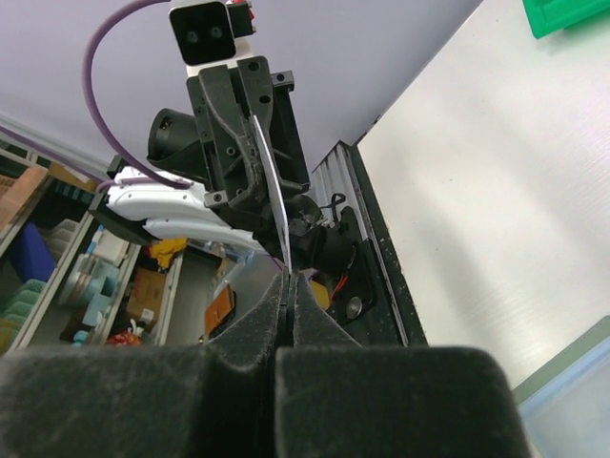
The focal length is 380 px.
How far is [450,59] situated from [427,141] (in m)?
0.144

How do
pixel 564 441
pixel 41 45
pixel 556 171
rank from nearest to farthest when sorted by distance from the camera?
1. pixel 564 441
2. pixel 556 171
3. pixel 41 45

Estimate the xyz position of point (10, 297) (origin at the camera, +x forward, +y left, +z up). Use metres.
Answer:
(2.037, 1.635, -0.364)

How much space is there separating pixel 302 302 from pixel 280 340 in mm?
24

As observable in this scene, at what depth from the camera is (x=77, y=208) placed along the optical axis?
2.546 metres

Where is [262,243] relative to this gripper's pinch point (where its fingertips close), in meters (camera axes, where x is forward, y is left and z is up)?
(0.337, 0.052, 0.003)

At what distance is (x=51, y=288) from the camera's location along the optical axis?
2002 millimetres

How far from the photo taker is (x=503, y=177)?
0.393 metres

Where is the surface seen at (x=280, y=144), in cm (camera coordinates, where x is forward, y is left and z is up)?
(28.1, 2.0, 6.5)

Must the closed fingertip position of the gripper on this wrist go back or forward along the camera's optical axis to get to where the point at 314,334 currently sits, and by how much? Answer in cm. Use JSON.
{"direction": "back", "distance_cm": 6.4}

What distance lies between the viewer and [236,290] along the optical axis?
0.894 metres

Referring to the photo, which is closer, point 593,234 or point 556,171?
point 593,234

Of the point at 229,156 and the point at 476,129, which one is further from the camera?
the point at 476,129

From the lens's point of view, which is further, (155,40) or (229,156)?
(155,40)

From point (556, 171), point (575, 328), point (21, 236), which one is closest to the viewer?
point (575, 328)

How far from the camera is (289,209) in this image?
478 millimetres

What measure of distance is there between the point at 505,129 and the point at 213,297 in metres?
0.813

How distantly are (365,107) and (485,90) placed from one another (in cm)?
27.7

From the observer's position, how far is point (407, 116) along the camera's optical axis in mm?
591

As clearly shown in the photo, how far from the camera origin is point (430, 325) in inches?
15.60

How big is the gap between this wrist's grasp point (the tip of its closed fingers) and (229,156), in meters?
0.146

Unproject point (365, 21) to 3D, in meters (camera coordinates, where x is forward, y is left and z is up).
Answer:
(0.610, -0.095, 0.344)

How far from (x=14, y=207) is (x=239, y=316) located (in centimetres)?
189.8

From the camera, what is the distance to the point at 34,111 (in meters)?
0.656

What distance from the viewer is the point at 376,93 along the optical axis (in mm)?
697

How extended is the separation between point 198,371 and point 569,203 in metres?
0.376

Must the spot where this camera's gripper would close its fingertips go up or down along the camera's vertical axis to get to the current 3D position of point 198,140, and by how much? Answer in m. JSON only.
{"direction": "up", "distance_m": 0.100}
